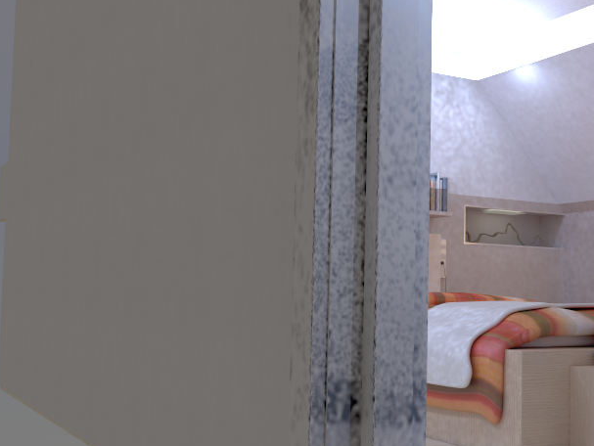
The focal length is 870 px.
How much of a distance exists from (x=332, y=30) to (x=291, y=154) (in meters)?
0.48

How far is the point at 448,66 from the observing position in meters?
6.49

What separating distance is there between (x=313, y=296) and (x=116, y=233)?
1.75m

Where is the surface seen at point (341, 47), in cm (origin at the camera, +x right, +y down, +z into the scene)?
(7, -27, 132)

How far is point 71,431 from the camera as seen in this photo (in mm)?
3326

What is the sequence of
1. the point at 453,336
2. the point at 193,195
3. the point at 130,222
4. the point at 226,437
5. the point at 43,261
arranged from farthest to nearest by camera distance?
the point at 43,261 > the point at 453,336 > the point at 130,222 > the point at 193,195 > the point at 226,437

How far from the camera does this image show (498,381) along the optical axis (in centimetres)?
284

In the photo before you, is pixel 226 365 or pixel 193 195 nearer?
pixel 226 365

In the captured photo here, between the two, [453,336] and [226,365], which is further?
[453,336]

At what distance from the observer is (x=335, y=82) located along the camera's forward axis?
4.32 ft

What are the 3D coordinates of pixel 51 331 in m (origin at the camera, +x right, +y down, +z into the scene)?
(-1.03, 0.46, 3.76)

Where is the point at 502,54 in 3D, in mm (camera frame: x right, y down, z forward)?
(1488, -1224, 6216)

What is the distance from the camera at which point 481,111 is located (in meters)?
6.61

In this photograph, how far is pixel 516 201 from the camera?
6711mm

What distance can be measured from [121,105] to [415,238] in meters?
1.85

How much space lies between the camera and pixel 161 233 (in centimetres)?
250

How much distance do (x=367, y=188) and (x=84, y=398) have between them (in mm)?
2162

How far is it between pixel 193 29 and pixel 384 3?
1.13 metres

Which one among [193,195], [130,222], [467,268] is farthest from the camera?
[467,268]

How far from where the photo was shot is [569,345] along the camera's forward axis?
10.0 feet

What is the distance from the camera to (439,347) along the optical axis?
3.08 meters

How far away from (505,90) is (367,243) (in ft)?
17.8

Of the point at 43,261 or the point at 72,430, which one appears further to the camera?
the point at 43,261
